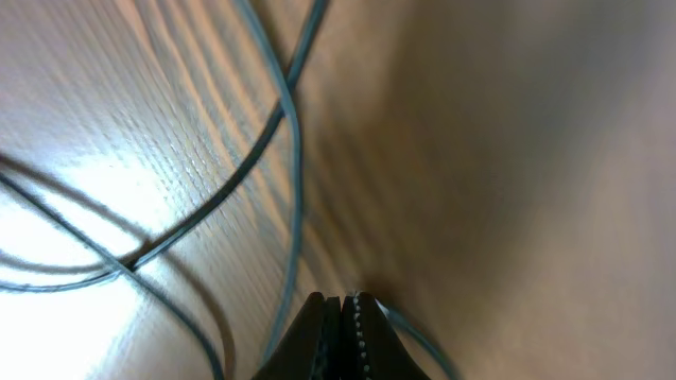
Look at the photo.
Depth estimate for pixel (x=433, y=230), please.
17.5 cm
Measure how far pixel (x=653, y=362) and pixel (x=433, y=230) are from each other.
21.1 cm
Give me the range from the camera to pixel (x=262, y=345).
16.6 cm
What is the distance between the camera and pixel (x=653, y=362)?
23.9 cm
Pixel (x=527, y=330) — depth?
20.5 cm
